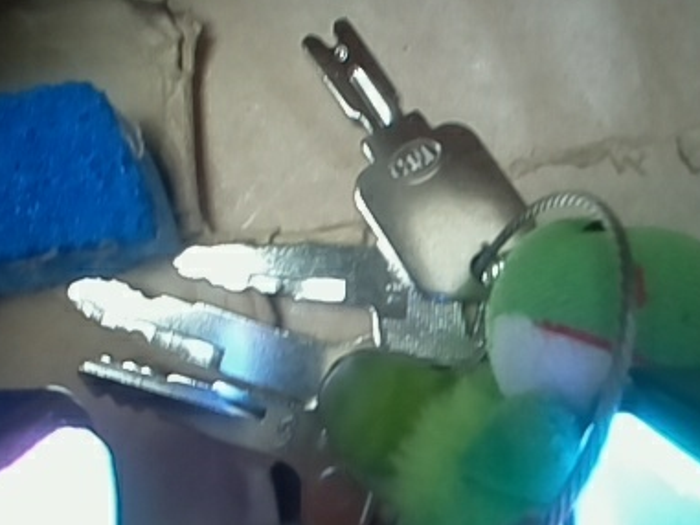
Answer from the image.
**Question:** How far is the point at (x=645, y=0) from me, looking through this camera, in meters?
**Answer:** 0.094 meters

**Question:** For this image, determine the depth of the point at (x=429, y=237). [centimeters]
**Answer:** 9.4 centimeters

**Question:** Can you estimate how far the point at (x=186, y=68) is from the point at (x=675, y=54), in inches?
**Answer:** 3.1 inches

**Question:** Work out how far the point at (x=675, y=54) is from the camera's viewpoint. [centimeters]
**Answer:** 9.4 centimeters

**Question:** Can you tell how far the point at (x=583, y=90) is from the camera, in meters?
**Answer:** 0.096 meters

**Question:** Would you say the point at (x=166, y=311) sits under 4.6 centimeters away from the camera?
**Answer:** no

